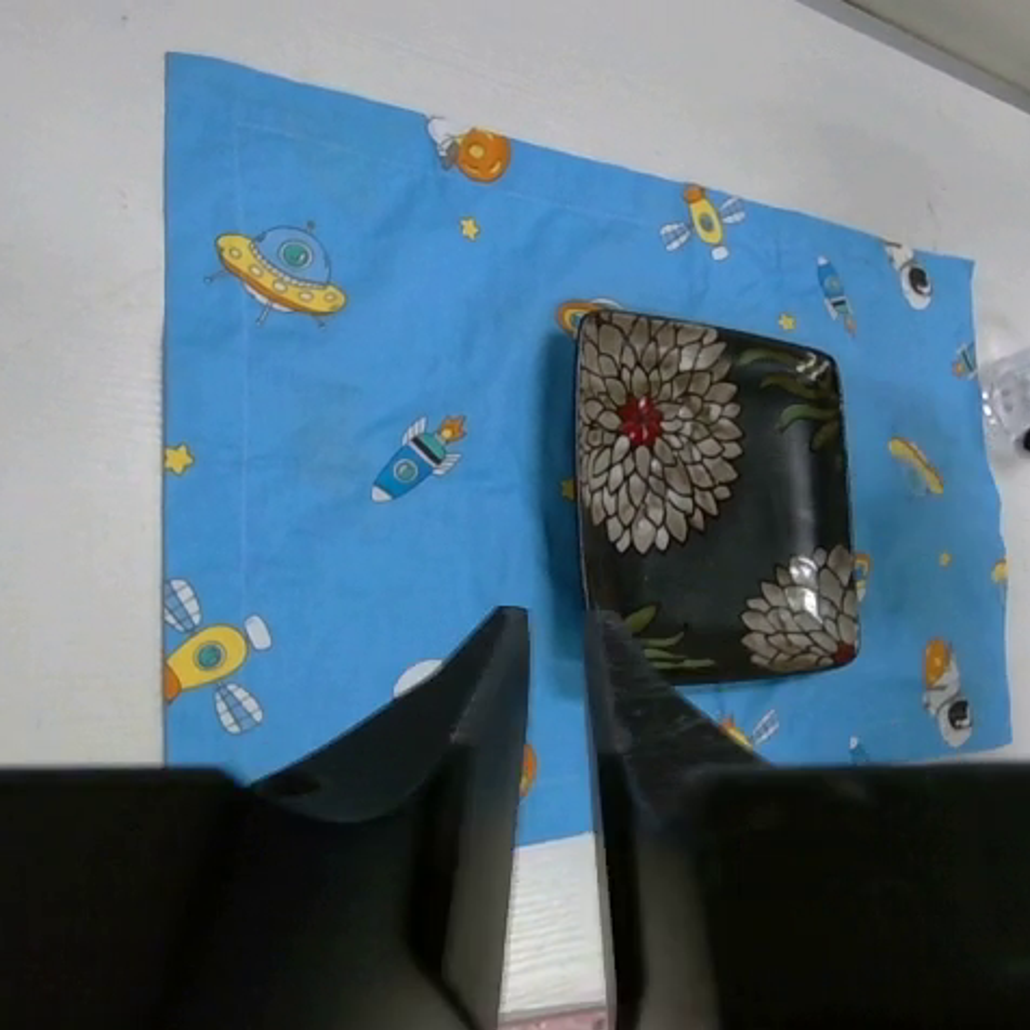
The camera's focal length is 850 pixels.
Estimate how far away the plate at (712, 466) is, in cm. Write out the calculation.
Actual span ≈ 19.4 cm
Opposite edges: (700, 326), (727, 680)
Span in pixels = √((727 − 700)² + (680 − 326)²) = 355 px
Depth = focal length × actual span ÷ span in pixels = 850 × 19.4 ÷ 355 = 46.5 cm
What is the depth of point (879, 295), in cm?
58.2
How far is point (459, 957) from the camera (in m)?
0.07
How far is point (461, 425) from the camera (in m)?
0.41
